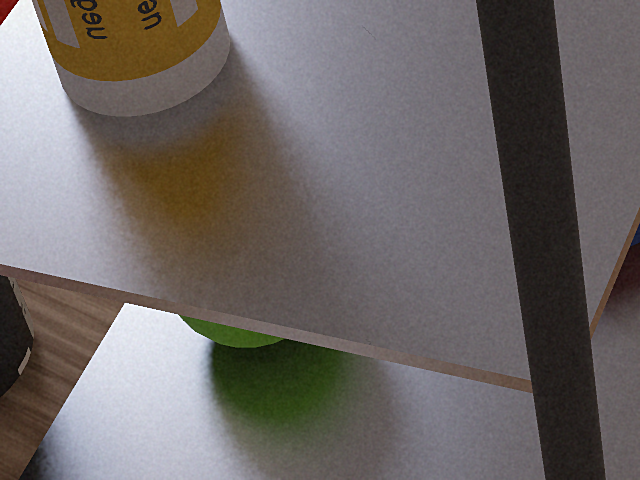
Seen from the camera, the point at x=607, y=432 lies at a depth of 70.7 cm.
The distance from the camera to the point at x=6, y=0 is 87.4 cm.
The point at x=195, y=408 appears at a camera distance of 74.6 cm.
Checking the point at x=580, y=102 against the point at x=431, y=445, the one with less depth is the point at x=580, y=102.
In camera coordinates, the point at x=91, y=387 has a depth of 76.1 cm.
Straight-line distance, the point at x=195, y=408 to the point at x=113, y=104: 15.8 cm.
